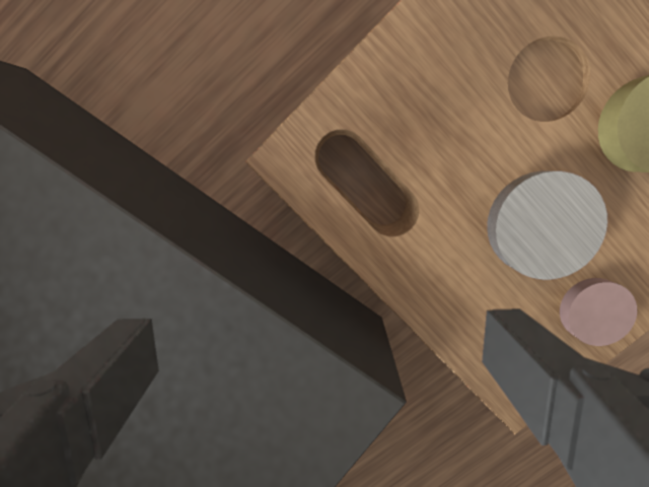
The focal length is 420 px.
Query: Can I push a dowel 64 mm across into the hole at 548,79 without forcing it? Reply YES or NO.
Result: NO
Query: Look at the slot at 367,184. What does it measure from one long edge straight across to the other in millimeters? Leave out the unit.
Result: 20
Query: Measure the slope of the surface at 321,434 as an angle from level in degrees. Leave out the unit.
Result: 0
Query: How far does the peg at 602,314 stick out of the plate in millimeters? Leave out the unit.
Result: 7
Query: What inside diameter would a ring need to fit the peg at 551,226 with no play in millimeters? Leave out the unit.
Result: 40
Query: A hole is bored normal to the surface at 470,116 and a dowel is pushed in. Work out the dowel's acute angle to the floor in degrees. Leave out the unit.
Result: 90
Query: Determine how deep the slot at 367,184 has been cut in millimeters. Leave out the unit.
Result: 32
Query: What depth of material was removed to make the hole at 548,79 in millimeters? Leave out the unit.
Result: 5
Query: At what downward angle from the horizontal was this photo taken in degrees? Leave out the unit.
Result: 79
